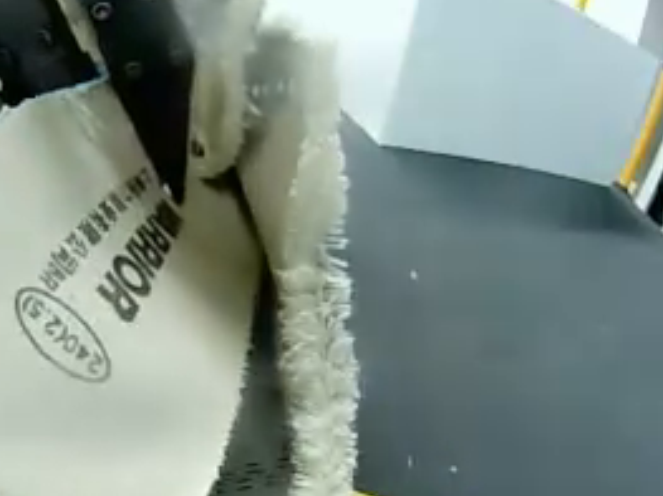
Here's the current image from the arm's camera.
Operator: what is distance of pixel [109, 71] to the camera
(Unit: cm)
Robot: Approximately 12 cm.
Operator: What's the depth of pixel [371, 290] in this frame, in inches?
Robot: Roughly 9 in from the viewpoint.
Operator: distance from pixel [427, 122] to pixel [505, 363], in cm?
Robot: Roughly 20 cm in a straight line.
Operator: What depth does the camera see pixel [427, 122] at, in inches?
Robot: The camera is 14 in from pixel [427, 122].
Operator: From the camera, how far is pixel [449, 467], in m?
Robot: It's roughly 0.16 m from the lens.
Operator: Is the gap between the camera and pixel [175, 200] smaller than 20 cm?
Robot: Yes
